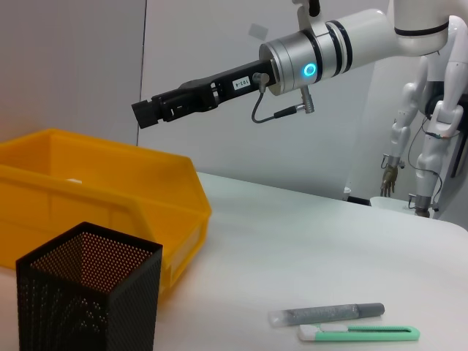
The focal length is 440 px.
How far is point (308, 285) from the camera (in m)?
0.513
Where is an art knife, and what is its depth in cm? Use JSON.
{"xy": [361, 334], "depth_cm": 42.8}
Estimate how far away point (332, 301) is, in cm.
48.9
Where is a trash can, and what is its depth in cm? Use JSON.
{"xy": [109, 190], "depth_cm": 39.5}
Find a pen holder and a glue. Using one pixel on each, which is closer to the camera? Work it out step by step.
Pen holder: pixel (87, 292), depth ≈ 27.7 cm
Glue: pixel (328, 314), depth ≈ 45.1 cm
Depths: 27.7 < 45.1
Closer to the camera: pen holder
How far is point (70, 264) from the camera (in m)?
0.348
